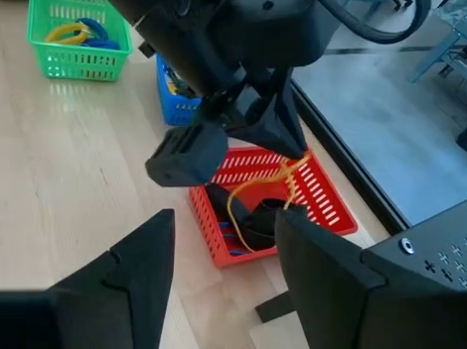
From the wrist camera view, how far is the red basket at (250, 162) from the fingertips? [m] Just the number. 0.252
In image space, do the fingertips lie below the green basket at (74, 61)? yes
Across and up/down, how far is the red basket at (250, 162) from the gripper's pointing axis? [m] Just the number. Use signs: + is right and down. (0.046, 0.063)
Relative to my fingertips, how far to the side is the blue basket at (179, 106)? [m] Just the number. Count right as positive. -0.034
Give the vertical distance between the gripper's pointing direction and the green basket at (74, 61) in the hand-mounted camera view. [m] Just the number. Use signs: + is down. -0.040
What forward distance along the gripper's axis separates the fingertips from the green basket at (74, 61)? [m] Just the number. 0.300
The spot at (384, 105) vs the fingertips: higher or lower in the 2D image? higher
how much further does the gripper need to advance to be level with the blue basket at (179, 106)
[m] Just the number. 0.281
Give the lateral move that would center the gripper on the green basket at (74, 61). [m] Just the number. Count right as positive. -0.158
